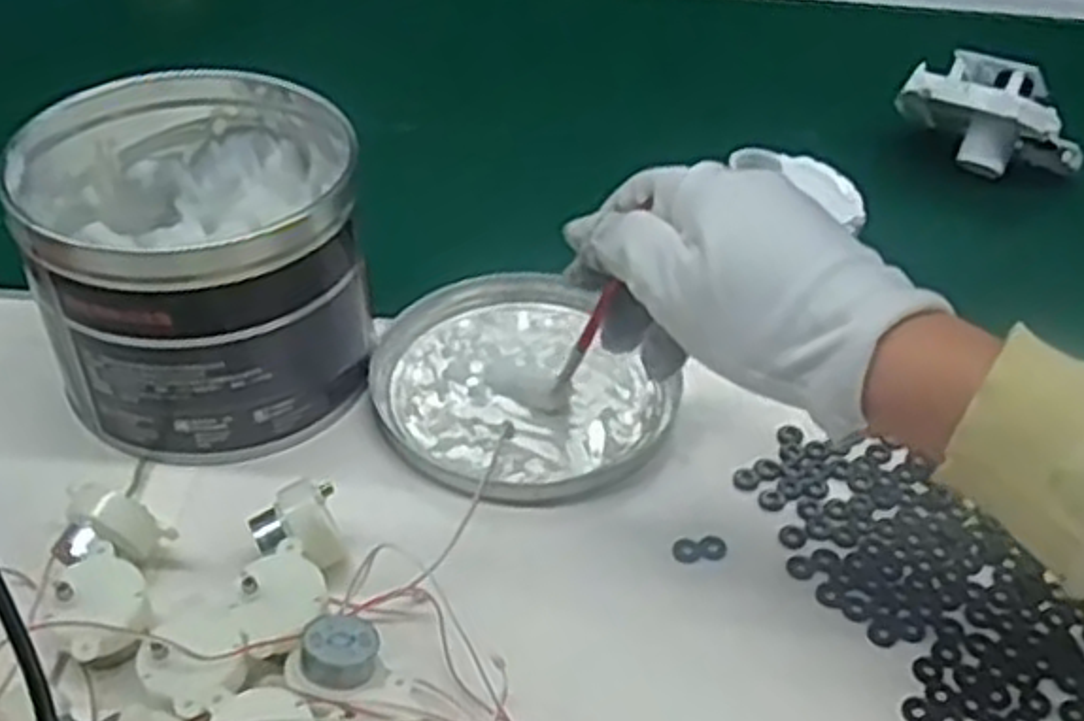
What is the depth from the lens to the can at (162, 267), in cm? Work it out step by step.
Opposite edges: (184, 69), (186, 466)
Actual size across the line of sight ≈ 16.3 cm
Apparent size = √((186 - 184)² + (466 - 69)²) = 397 px
Focal length ≈ 1130 px
Depth = focal length × actual size / apparent size = 1130 × 16.3 / 397 = 46.4 cm
